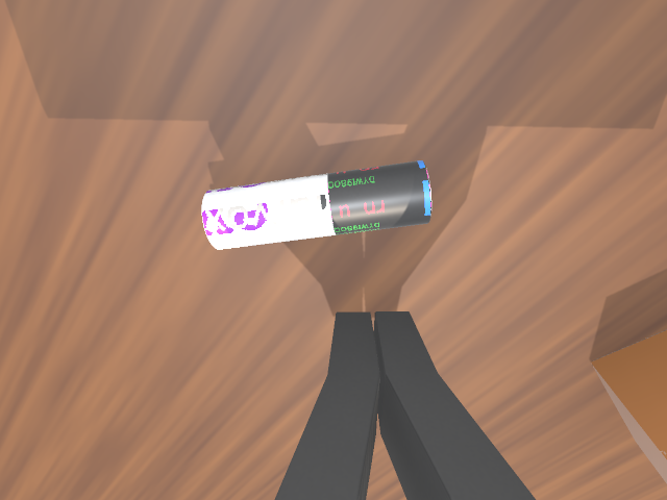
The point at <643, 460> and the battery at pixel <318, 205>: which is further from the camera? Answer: point at <643, 460>
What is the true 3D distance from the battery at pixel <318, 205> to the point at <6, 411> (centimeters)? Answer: 14.4
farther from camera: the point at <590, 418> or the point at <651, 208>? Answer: point at <590, 418>
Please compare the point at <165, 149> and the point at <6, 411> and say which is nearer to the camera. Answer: point at <165, 149>
